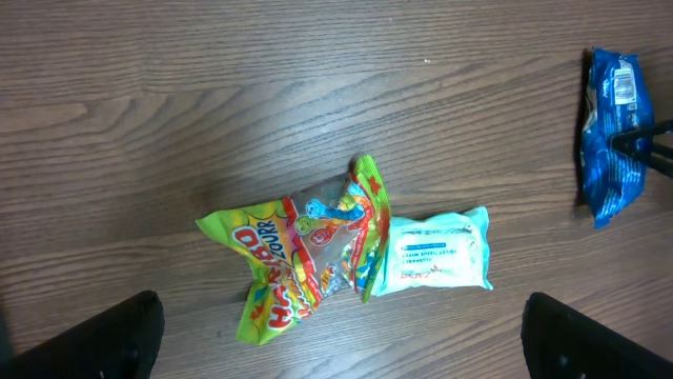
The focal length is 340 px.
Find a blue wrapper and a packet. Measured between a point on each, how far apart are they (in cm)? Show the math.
Blue wrapper: pixel (617, 98), depth ~ 35.1 cm
Packet: pixel (437, 253), depth ~ 33.3 cm
Offset in the image plane ~ 24.9 cm
Depth offset = 35.1 - 33.3 = 1.8 cm
Straight-line distance = sqrt(offset in the image plane**2 + depth offset**2) = sqrt(24.9**2 + 1.8**2) = 25.0 cm
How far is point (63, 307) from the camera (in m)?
0.304
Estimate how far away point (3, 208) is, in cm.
28.5
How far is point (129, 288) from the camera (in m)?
0.312
